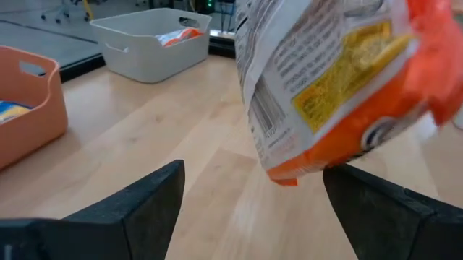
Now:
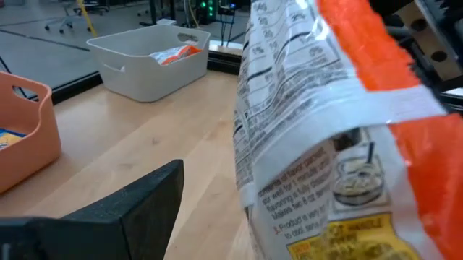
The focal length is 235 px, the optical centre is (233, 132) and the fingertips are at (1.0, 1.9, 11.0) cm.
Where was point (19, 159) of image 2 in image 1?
[28, 129]
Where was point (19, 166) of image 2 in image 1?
[29, 137]
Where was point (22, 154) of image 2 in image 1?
[31, 125]
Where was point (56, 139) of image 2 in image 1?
[63, 113]
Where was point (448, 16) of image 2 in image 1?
out of view
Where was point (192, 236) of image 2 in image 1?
[198, 200]
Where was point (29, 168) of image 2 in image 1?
[36, 141]
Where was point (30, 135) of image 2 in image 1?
[39, 107]
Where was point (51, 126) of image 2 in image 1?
[59, 100]
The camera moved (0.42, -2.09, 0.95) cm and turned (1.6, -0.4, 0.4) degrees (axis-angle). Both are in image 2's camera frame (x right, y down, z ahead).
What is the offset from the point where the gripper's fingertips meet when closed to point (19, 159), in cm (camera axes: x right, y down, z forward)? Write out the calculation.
Same point in image 1: (28, 129)
Lens distortion: small
Without the rotation = (28, 129) rotated by (-1.6, 0.4, -0.4) degrees = (31, 137)
Disparity in y = 137 − 159 = -22 px
Pixels from centre = 137 − 132 = 5 px
Depth = (focal length × move down − pixels from centre × move ahead) / disparity = (235 × (-2.09) − 5 × 0.95) / (-22) = (-491.15 − 4.75) / (-22) = -495.9 / (-22) = 22.5 cm
Right of the camera ≈ -20.8 cm
Down from the camera ≈ 2.6 cm
From the fingertips = (right, down, depth) − fingertips = (-20.8, 2.6, 22.5) − (1.0, 1.9, 11.0) = (-21.8, 0.7, 11.5) cm
If I closed now, would that point be between the fingertips? no
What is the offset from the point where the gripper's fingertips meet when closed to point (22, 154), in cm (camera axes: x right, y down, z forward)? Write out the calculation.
Same point in image 1: (31, 125)
Lens distortion: small
Without the rotation = (31, 125) rotated by (-1.6, 0.4, -0.4) degrees = (34, 133)
Disparity in y = 133 − 154 = -21 px
Pixels from centre = 133 − 132 = 1 px
Depth = (focal length × move down − pixels from centre × move ahead) / disparity = (235 × (-2.09) − 1 × 0.95) / (-21) = (-491.15 − 0.95) / (-21) = -492.1 / (-21) = 23.4 cm
Right of the camera ≈ -21.3 cm
Down from the camera ≈ 2.2 cm
From the fingertips = (right, down, depth) − fingertips = (-21.3, 2.2, 23.4) − (1.0, 1.9, 11.0) = (-22.3, 0.3, 12.4) cm
If I closed now, would that point be between the fingertips? no
